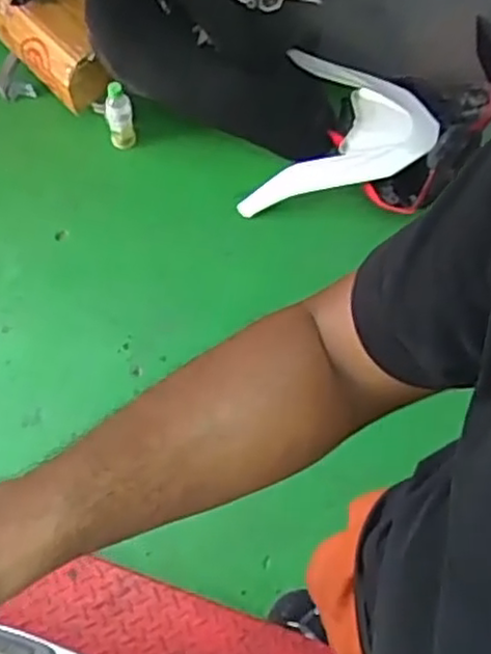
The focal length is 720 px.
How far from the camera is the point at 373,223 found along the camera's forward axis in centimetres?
168.3

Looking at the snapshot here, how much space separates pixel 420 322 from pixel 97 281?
1325 millimetres

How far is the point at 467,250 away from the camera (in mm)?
325

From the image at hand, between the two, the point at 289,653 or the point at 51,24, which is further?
the point at 51,24

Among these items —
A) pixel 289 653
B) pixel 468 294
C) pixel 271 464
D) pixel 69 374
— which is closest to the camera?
pixel 468 294

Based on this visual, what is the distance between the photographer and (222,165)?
65.72 inches

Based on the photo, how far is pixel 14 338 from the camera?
5.039ft

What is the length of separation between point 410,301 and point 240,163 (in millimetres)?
1369

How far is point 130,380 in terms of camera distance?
4.949ft

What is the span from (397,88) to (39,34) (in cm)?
81.9

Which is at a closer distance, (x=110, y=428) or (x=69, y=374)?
(x=110, y=428)

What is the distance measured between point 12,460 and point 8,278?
399 mm

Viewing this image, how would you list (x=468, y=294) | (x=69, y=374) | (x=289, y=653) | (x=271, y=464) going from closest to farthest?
(x=468, y=294) < (x=271, y=464) < (x=289, y=653) < (x=69, y=374)

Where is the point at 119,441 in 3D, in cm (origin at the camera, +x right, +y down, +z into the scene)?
(-6.6, 6.0, 37.9)

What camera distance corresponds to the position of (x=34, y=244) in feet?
5.27

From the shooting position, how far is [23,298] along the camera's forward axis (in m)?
1.56

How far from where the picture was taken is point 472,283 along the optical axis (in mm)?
322

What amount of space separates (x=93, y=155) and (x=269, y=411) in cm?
138.0

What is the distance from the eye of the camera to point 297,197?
1.63 metres

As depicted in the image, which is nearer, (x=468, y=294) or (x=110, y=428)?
(x=468, y=294)

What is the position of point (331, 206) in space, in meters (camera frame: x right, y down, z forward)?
(0.193, -0.272, 1.635)

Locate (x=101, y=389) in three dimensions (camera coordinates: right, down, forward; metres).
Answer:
(-0.302, 0.131, 1.507)
